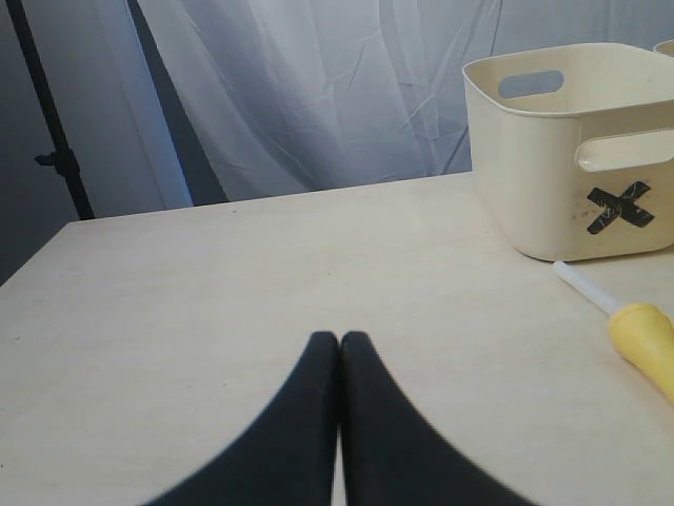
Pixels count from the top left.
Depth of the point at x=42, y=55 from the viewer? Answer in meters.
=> 0.907 meters
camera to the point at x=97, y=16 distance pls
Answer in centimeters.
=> 86.7 centimeters
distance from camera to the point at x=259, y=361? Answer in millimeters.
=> 415 millimeters
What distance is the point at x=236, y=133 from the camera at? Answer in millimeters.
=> 899 millimeters
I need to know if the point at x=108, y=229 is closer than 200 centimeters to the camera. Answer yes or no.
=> Yes
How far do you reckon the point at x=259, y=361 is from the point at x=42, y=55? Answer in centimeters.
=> 77.9 centimeters
